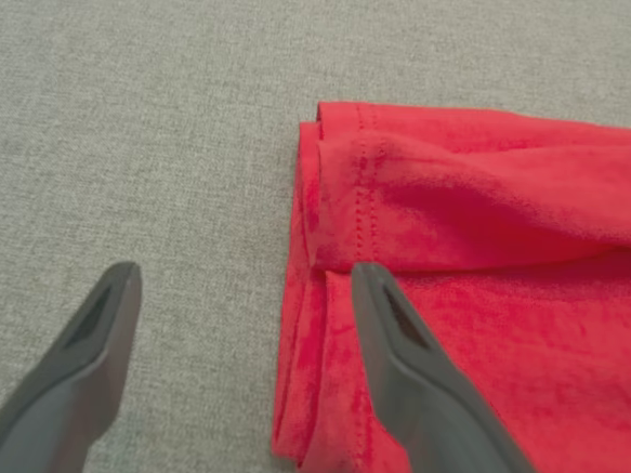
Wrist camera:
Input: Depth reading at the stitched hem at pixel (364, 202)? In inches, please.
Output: 5.8
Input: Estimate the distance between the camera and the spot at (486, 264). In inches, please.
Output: 6.4
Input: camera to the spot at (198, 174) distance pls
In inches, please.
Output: 7.2
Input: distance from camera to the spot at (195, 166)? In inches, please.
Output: 7.3
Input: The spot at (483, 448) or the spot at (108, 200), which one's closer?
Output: spot at (483, 448)
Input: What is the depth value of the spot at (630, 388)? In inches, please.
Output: 5.9
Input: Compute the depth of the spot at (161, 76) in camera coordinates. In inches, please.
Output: 8.5
